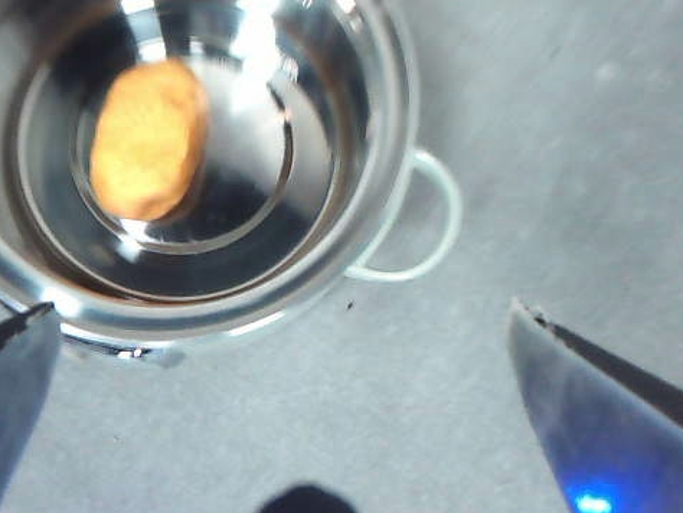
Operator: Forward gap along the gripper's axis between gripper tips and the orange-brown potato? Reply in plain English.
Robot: About 20.1 cm along the axis.
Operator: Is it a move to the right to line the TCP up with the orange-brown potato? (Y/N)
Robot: N
